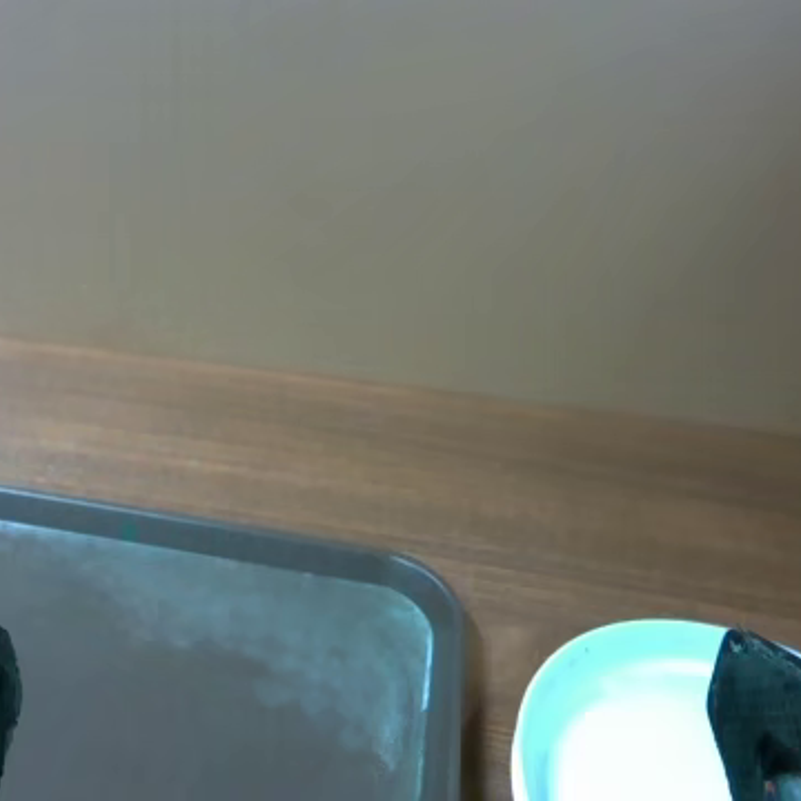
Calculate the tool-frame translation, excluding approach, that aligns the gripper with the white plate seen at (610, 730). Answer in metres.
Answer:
right 0.105 m and down 0.188 m
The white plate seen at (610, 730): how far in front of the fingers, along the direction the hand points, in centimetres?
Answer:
approx. 15.1 cm
